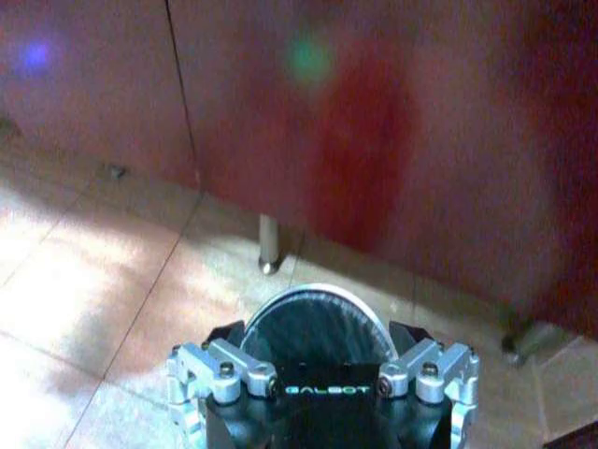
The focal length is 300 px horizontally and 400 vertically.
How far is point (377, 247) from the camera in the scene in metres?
0.55

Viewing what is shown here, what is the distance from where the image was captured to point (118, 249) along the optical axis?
745mm

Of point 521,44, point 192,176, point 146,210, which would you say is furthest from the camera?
point 146,210

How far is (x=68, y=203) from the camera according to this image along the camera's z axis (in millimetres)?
800

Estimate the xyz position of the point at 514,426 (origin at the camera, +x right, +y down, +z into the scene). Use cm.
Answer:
(44.5, 30.5, 62.9)

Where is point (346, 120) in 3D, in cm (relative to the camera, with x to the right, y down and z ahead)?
(6.3, -11.8, 43.0)

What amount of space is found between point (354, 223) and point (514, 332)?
0.48 meters

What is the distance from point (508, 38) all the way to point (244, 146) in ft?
1.23

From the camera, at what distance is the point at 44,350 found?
0.61m

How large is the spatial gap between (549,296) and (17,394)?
957 mm

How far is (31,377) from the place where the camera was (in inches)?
23.18

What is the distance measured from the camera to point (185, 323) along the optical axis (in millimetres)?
671

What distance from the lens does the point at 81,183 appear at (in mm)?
838

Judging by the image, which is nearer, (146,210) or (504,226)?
(504,226)

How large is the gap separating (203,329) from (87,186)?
484 millimetres

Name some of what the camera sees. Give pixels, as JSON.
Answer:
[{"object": "bin", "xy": [318, 324]}]

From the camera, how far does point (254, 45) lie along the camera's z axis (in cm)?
40.4
